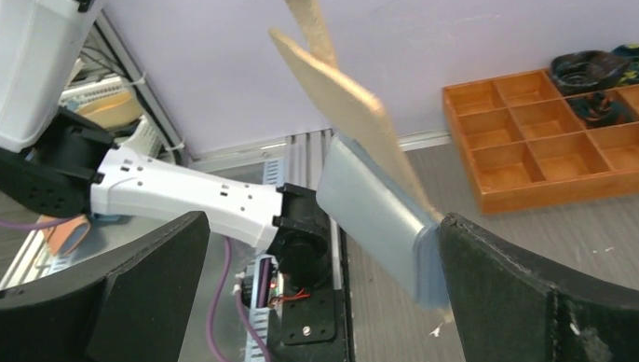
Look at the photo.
Q: Hey, which is nearer the camera, the spot at pixel x=595, y=34 or the spot at pixel x=104, y=145?
Options: the spot at pixel x=595, y=34 | the spot at pixel x=104, y=145
A: the spot at pixel x=104, y=145
Q: Hey, which is nearer the camera, the spot at pixel x=193, y=43 or the spot at pixel x=46, y=47?
Options: the spot at pixel x=193, y=43 | the spot at pixel x=46, y=47
A: the spot at pixel x=46, y=47
Q: Hey, which is nearer the camera, the spot at pixel x=231, y=64 or the spot at pixel x=354, y=218?
Options: the spot at pixel x=231, y=64 | the spot at pixel x=354, y=218
A: the spot at pixel x=354, y=218
Q: Now find how far the spot at pixel x=104, y=145 is from the spot at pixel x=193, y=43.
Options: 15.7 centimeters | 29.5 centimeters | 104.6 centimeters | 55.6 centimeters
A: 29.5 centimeters
Q: Estimate, in the real 3D scene, the distance from the spot at pixel x=595, y=34 to the spot at pixel x=231, y=64.
Options: 94.3 centimeters | 146.5 centimeters | 60.7 centimeters
A: 60.7 centimeters
Q: Can you estimate how far the spot at pixel x=46, y=47 is from the spot at pixel x=609, y=198?
Options: 66.4 centimeters | 110.0 centimeters | 40.1 centimeters
A: 66.4 centimeters
